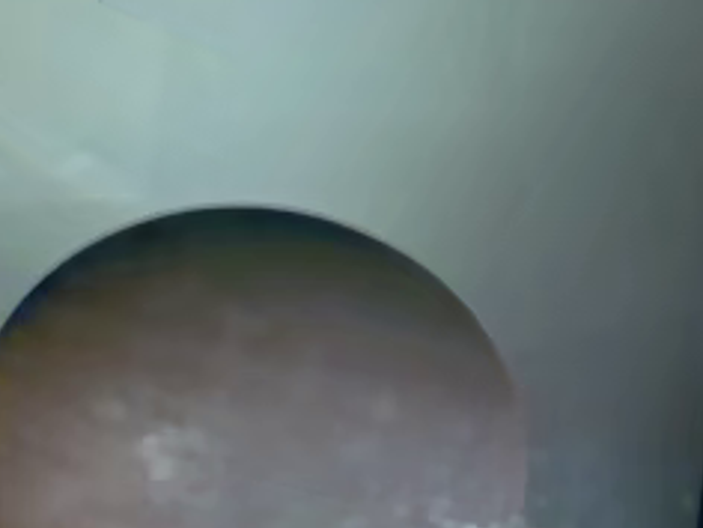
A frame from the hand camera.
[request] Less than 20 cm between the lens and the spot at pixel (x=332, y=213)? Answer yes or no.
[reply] yes
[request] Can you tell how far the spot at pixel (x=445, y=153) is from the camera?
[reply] 7.5 cm
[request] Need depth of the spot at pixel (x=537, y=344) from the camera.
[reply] 8.0 cm
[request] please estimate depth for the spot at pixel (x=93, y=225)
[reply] 7.4 cm
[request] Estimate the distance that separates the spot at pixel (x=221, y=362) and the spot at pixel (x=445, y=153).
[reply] 2.4 cm
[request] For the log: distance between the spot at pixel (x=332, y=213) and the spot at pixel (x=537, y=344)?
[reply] 2.0 cm
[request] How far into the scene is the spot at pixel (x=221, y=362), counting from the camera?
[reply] 7.9 cm
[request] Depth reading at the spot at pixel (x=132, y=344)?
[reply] 7.7 cm
